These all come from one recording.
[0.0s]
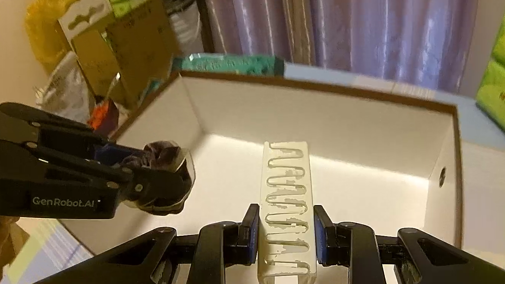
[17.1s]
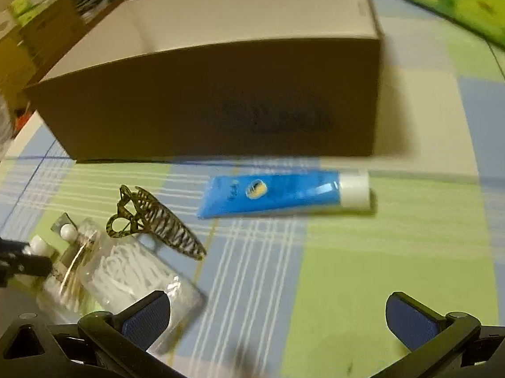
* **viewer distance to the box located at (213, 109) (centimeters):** 25.7
